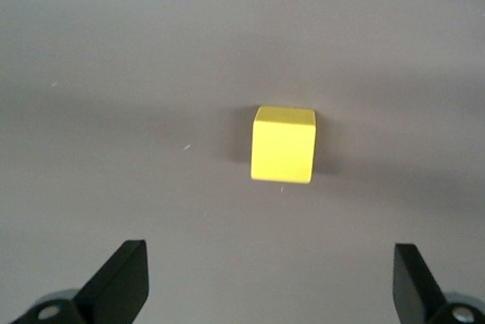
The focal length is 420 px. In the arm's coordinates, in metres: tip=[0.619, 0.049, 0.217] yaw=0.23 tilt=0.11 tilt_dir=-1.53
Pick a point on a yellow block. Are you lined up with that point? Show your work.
Yellow block: pixel (283, 137)
Where the gripper would land: (290, 126)
Offset right in the picture ≈ -0.005 m
Offset up in the picture ≈ -0.009 m
Picture right, in the arm's axes = (cos(yaw), sin(yaw)) = (cos(0.23), sin(0.23)) = (0.974, 0.228)
Picture up, in the arm's axes = (-sin(yaw), cos(yaw)) = (-0.228, 0.974)
Move = offset right · picture right + offset up · picture up = -0.005 · (0.974, 0.228) + (-0.009) · (-0.228, 0.974) = (-0.003, -0.010) m
New position = tip + move = (0.619, 0.049) + (-0.003, -0.010) = (0.616, 0.039) m
Length of the move = √((-0.003)² + (-0.010)²) = 0.010 m
Lined up (within 0.02 m)? 0.010 < 0.02, so yes
